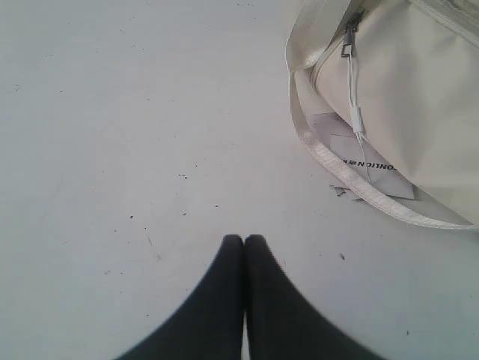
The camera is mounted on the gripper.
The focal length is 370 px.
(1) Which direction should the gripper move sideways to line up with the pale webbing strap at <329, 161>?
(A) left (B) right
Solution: (B)
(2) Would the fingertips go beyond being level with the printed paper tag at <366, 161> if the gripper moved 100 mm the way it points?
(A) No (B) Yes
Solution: (A)
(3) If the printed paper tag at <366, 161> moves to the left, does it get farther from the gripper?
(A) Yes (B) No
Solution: (B)
